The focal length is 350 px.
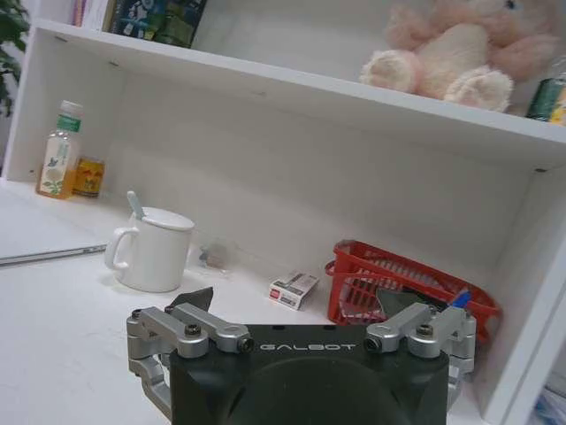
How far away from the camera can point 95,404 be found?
0.260m

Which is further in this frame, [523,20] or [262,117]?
[262,117]

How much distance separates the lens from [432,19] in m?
0.569

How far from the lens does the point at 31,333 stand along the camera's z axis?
31.3cm

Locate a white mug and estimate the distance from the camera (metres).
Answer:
[154,251], 0.449 metres

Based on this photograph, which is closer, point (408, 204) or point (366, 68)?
point (366, 68)

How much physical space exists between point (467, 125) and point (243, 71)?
0.318 meters

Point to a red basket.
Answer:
[398,283]

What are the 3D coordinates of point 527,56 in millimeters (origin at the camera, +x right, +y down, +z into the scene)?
(346, -221, 479)

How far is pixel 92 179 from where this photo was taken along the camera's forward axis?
0.800 meters

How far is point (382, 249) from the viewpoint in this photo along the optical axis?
678 millimetres

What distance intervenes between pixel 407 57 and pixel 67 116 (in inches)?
25.93

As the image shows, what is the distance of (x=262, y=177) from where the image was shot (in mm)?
774

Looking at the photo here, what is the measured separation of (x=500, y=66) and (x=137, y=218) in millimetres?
558

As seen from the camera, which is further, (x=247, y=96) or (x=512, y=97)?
(x=247, y=96)

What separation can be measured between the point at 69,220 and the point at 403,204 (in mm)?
603

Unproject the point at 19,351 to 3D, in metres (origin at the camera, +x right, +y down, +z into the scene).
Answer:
(-0.216, 0.114, 0.288)

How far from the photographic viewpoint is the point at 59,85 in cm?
78.3

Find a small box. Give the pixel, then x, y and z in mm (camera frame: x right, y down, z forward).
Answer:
(292, 289), at (22, 122, 577)

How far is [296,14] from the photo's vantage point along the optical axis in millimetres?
739
